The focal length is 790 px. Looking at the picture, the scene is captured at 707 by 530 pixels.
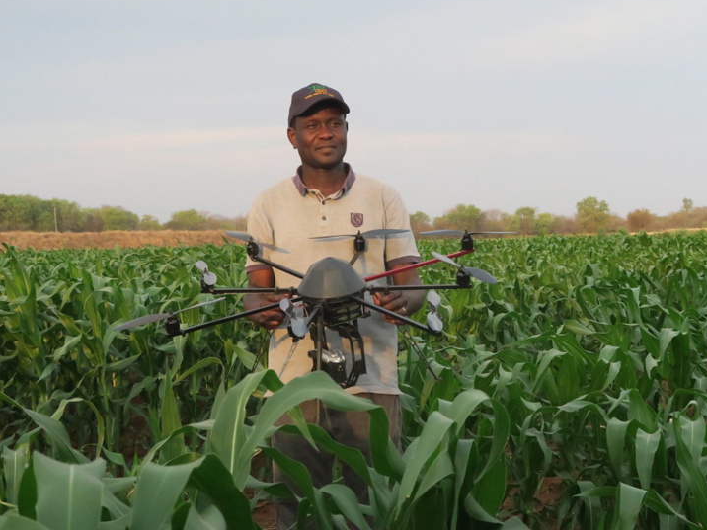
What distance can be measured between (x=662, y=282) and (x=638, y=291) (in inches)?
90.1

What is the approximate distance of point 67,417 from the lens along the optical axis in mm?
4642

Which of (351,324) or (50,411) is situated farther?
(50,411)

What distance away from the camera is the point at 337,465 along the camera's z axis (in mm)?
3560

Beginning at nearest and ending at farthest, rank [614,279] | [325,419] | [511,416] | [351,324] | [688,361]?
[351,324] → [325,419] → [511,416] → [688,361] → [614,279]

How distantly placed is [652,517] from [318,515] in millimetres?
1911

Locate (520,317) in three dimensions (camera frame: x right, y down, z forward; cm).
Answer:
(108, 34, 515)

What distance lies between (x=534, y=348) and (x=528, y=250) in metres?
8.11

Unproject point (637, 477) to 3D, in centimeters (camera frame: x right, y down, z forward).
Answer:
(95, 71, 268)

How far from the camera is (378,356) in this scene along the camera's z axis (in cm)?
247

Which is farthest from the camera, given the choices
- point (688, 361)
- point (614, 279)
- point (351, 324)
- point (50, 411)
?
point (614, 279)

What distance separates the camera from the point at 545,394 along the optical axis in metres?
3.65

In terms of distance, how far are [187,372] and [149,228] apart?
231 feet

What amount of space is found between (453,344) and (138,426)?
84.9 inches

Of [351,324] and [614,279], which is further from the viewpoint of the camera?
[614,279]

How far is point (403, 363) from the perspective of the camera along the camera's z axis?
398 cm

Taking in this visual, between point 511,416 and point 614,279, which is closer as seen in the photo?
point 511,416

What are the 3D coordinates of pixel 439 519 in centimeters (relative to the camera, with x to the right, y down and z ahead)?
(15, 45, 141)

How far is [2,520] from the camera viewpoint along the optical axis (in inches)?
37.5

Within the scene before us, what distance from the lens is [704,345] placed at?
393 centimetres

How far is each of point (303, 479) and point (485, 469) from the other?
1.29 feet

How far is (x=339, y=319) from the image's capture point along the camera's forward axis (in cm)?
171

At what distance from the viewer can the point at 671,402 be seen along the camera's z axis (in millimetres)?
3189
